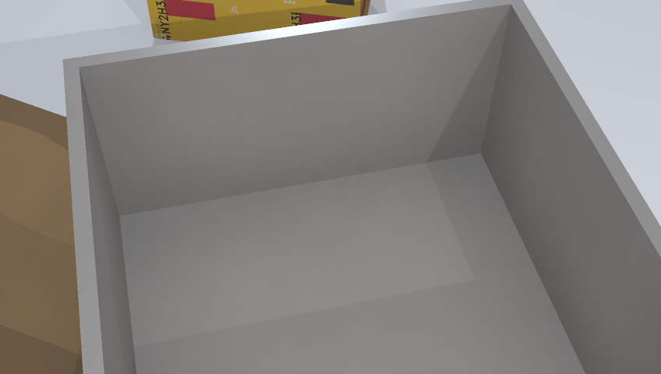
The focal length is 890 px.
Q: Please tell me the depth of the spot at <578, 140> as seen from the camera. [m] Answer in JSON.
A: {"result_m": 0.253}
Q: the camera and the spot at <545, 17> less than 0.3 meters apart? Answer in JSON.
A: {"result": false}
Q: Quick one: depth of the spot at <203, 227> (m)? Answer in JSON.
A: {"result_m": 0.312}
